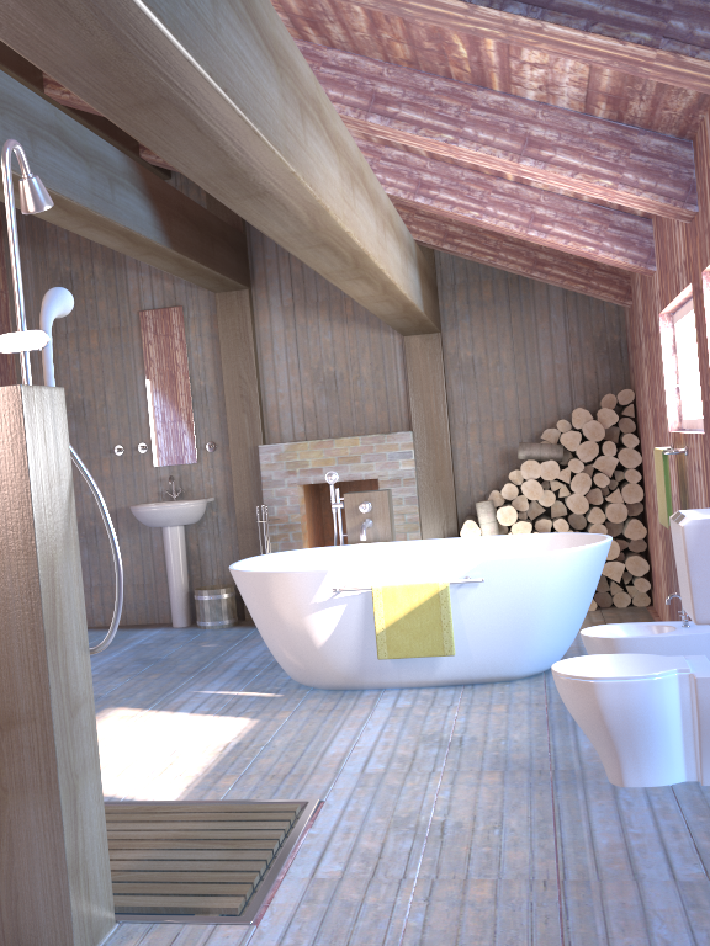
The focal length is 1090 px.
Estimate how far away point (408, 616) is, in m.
5.221
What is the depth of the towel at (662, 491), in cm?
504.3
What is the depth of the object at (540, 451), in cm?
734.2
